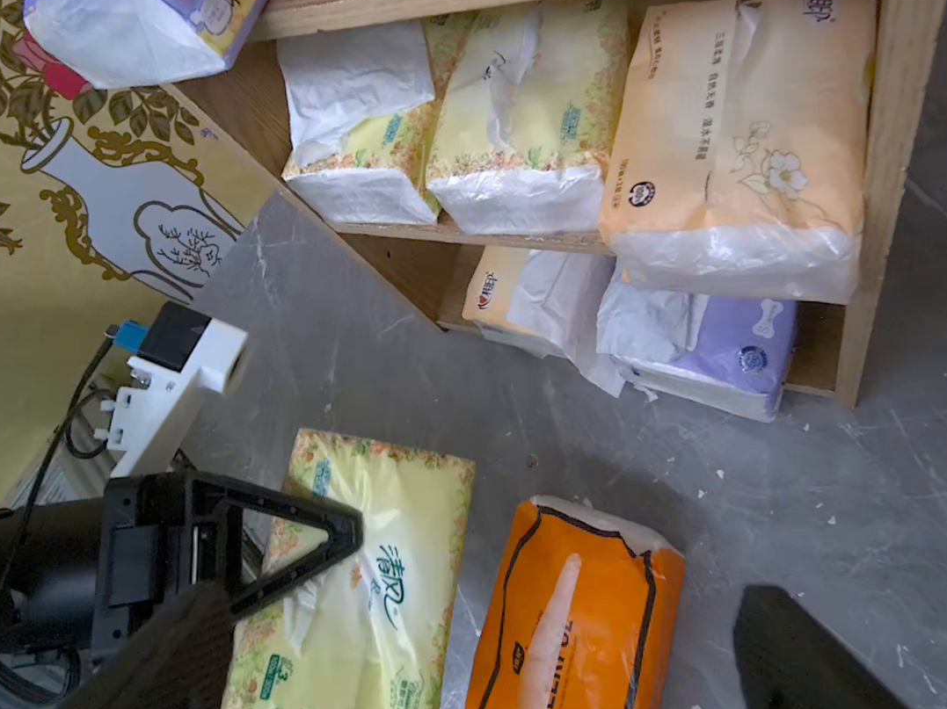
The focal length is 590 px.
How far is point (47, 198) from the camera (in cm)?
61.4
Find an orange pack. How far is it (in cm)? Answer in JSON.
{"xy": [579, 628], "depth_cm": 32.5}
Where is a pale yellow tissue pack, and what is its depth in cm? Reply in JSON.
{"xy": [339, 657], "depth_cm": 27.0}
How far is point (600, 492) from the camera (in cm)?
41.1
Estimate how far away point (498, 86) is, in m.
0.288
